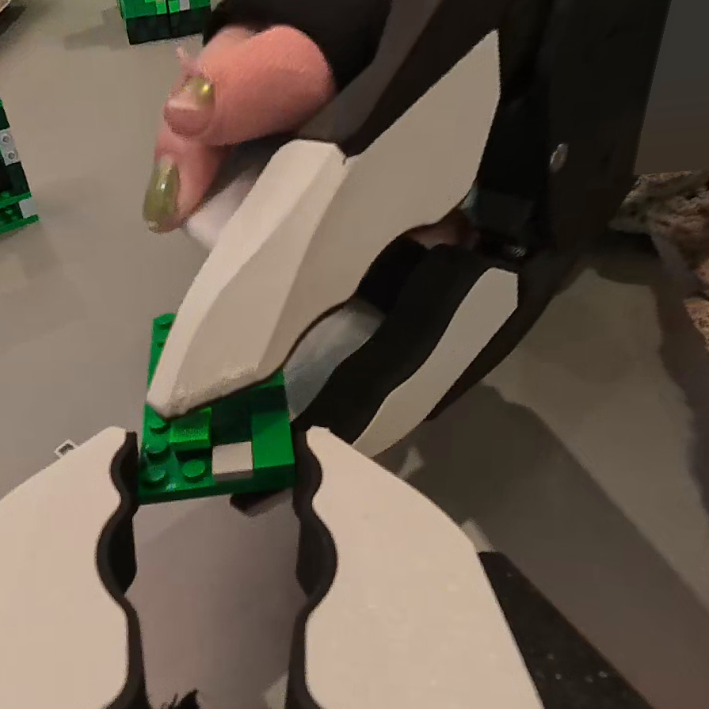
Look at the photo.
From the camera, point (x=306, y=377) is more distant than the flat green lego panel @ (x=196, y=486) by 6 cm.
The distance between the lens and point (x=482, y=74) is 14 cm.
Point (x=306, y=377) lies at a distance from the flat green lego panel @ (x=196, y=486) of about 6 cm.
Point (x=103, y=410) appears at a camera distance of 24 cm.
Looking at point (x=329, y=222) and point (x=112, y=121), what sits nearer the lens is point (x=329, y=222).
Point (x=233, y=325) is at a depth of 12 cm.
